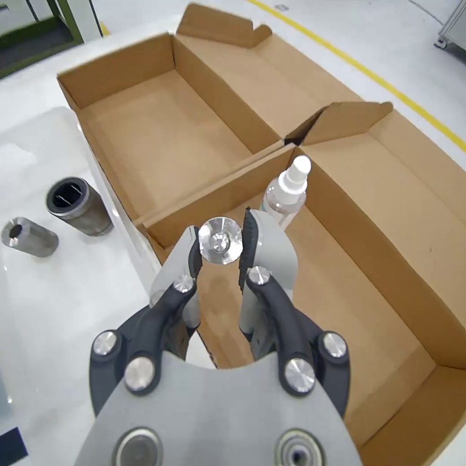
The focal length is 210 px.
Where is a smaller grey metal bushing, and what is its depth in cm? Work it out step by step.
Pixel: (30, 239)
Edges: (24, 252), (35, 223)
Size in the image = √((35 - 24)² + (252 - 223)²) = 31 px
Actual size ≈ 3.8 cm
Depth = focal length × actual size / size in the image = 210 × 3.8 / 31 = 25.7 cm
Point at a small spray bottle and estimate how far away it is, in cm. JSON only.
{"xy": [287, 192], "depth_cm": 18.7}
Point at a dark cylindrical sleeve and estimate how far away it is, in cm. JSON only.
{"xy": [77, 208], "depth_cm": 23.0}
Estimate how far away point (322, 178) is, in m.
0.261
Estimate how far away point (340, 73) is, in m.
1.447
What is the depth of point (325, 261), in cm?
28.1
